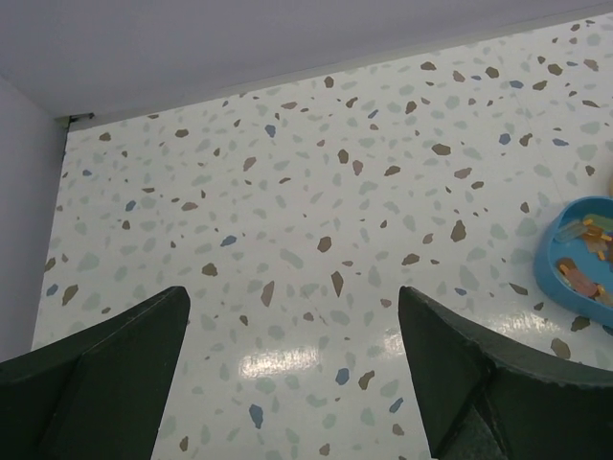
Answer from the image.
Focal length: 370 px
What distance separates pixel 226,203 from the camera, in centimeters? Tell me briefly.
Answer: Pixel 226,203 sits 44.6 cm from the camera.
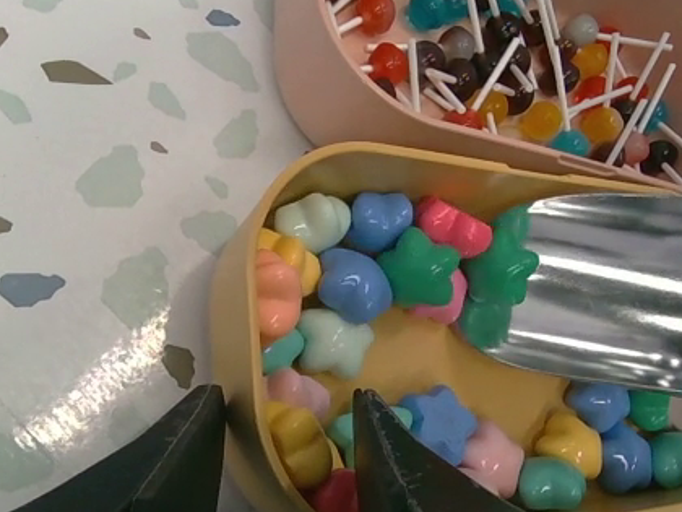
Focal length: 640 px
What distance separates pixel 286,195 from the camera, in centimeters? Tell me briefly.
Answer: Pixel 286,195 sits 16.8 cm from the camera.
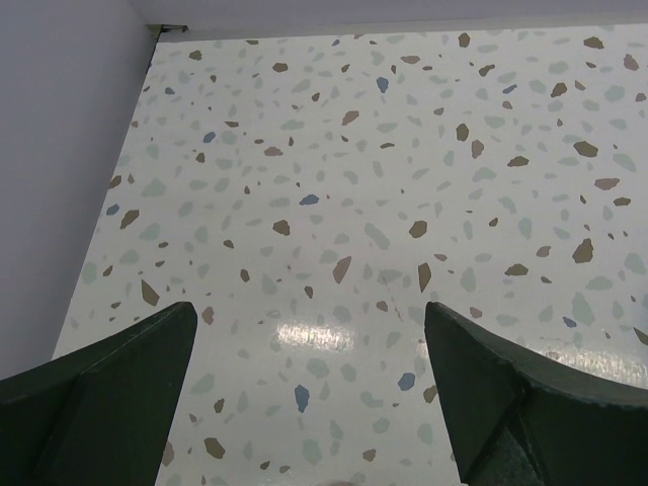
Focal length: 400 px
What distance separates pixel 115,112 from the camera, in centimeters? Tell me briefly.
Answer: Pixel 115,112 sits 48.0 cm from the camera.
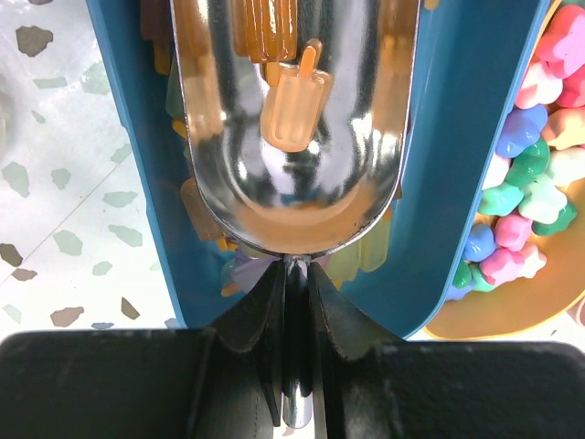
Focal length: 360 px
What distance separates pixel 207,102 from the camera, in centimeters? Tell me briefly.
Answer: Pixel 207,102 sits 10.5 cm from the camera.
